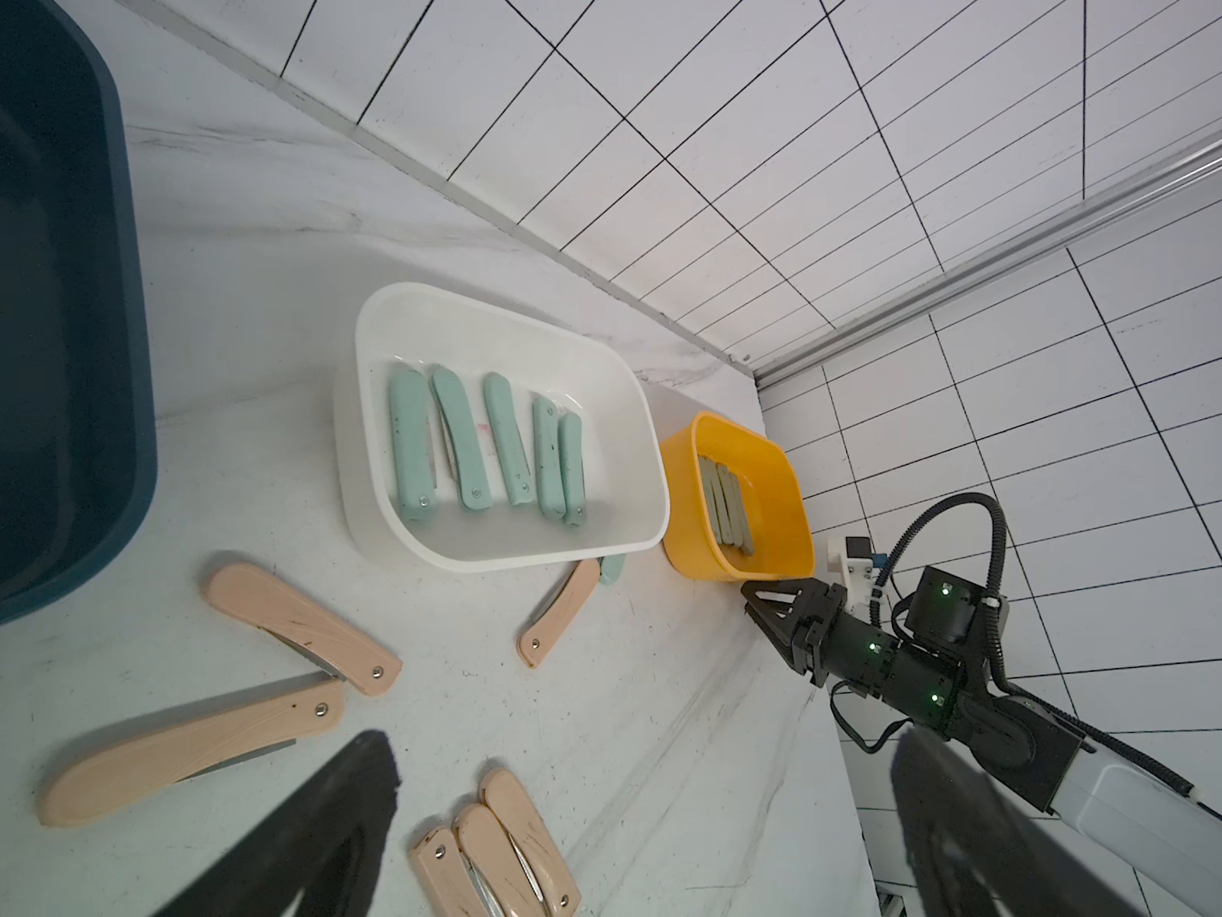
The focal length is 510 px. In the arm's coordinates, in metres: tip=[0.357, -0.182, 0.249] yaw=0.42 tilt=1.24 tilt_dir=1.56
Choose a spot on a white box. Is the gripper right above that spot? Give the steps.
White box: at (509, 560)
Going straight down, the gripper lands at: (222, 786)
Error right in the image ≈ 0.083 m
Error up in the image ≈ 0.103 m
Image right, in the arm's axes = (cos(yaw), sin(yaw)) = (cos(0.42), sin(0.42)) = (0.913, 0.408)
Image up, in the arm's axes = (-sin(yaw), cos(yaw)) = (-0.408, 0.913)
Move = error right × image right + error up × image up = 0.083 × (0.913, 0.408) + 0.103 × (-0.408, 0.913) = (0.034, 0.128) m
New position = tip + move = (0.357, -0.182) + (0.034, 0.128) = (0.391, -0.054) m
Length of the move = √(0.034² + 0.128²) = 0.132 m
Lined up (within 0.02 m)? 0.132 ≥ 0.02, so no
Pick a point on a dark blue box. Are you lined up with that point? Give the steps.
Dark blue box: at (126, 317)
Going straight down, the gripper lands at: (222, 786)
Error right in the image ≈ -0.100 m
Error up in the image ≈ 0.138 m
Image right, in the arm's axes = (cos(yaw), sin(yaw)) = (cos(0.42), sin(0.42)) = (0.913, 0.408)
Image up, in the arm's axes = (-sin(yaw), cos(yaw)) = (-0.408, 0.913)
Move = error right × image right + error up × image up = -0.100 × (0.913, 0.408) + 0.138 × (-0.408, 0.913) = (-0.148, 0.085) m
New position = tip + move = (0.357, -0.182) + (-0.148, 0.085) = (0.209, -0.097) m
Length of the move = √((-0.148)² + 0.085²) = 0.171 m
Lined up (within 0.02 m)? 0.171 ≥ 0.02, so no
